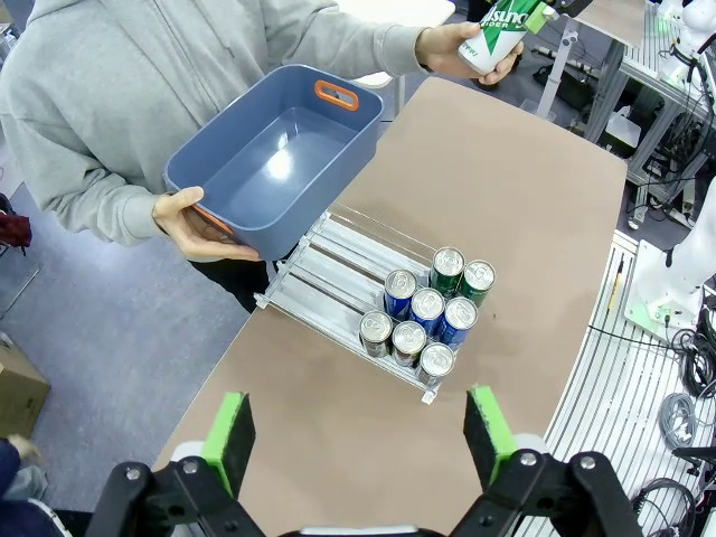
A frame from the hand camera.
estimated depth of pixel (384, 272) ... 780 mm
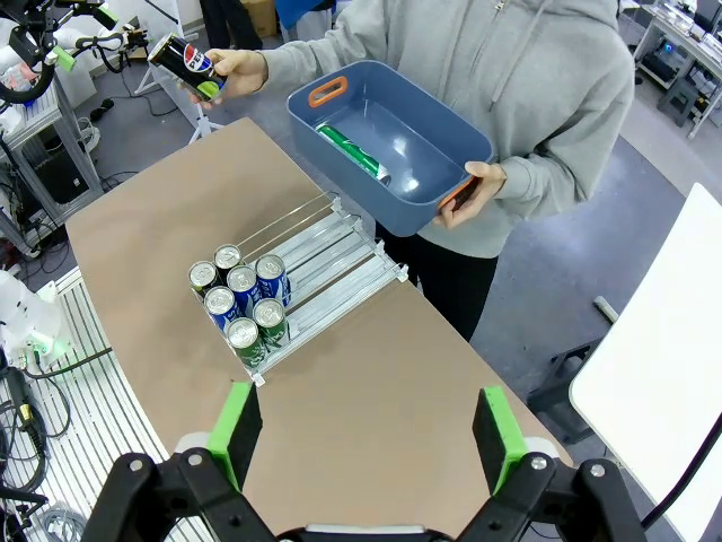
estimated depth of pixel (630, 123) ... 2735 mm
